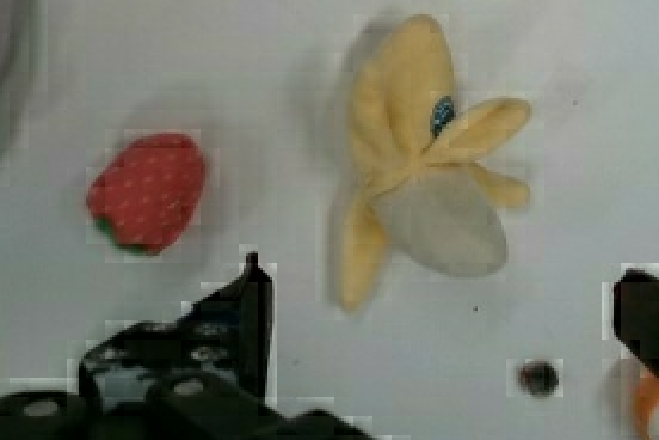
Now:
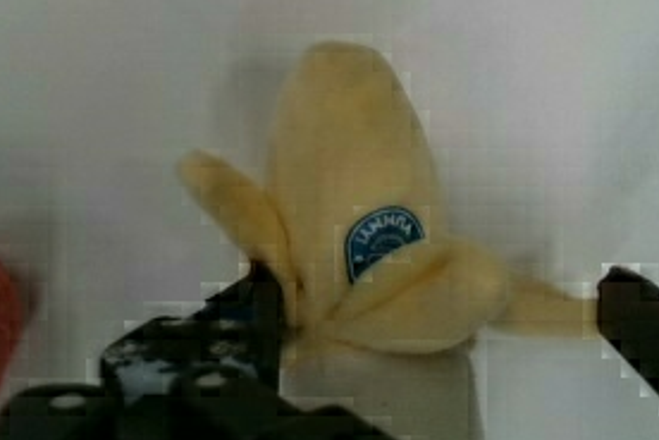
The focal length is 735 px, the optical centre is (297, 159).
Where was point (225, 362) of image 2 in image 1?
on the gripper
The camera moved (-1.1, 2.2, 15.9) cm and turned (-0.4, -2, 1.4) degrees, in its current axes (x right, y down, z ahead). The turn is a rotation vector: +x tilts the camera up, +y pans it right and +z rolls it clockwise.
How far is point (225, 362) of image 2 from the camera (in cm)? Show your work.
In image 1: it moves with the camera, so can't triangulate
Depth ~ 11.2 cm
